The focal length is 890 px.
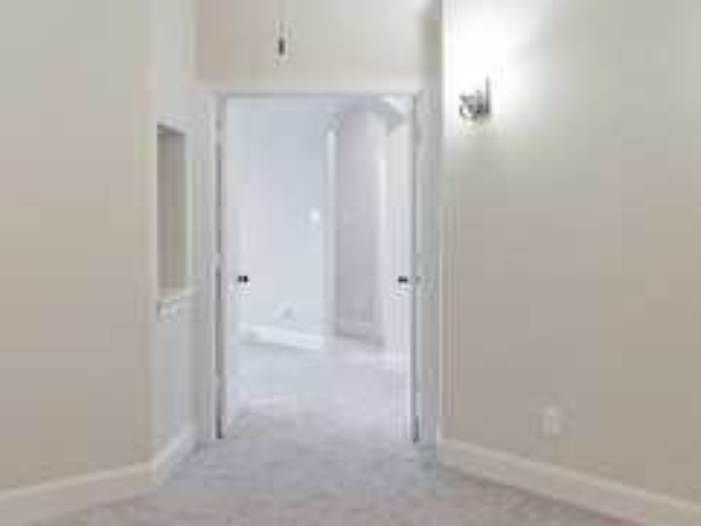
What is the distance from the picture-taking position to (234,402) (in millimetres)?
5763

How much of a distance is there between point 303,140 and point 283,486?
5015 millimetres

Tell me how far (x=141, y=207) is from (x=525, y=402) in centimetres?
210

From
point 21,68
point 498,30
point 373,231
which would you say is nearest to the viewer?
point 21,68

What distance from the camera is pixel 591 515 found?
4.11 m

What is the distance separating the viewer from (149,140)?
13.7ft

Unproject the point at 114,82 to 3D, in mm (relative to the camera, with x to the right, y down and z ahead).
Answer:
(-1091, -835, 4042)

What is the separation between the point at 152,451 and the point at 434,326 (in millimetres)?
1694

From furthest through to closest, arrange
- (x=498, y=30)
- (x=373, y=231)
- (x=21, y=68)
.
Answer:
(x=373, y=231) > (x=498, y=30) > (x=21, y=68)

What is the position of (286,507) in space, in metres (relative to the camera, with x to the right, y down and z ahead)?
(-0.30, 1.12, 4.15)

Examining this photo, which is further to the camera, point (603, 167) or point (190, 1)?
point (190, 1)

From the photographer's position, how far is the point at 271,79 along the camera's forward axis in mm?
4983

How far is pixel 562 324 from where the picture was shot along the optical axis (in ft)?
14.1

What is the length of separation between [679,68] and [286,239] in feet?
18.6

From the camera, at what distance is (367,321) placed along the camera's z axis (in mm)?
8962

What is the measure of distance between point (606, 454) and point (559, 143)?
145 centimetres

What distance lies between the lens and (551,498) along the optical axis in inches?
171

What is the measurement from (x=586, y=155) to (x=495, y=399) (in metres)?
1.33

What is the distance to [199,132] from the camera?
5017mm

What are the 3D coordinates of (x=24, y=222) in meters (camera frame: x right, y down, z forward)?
(-1.41, -0.18, 3.80)

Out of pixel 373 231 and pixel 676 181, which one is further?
pixel 373 231

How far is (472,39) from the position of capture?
15.0ft
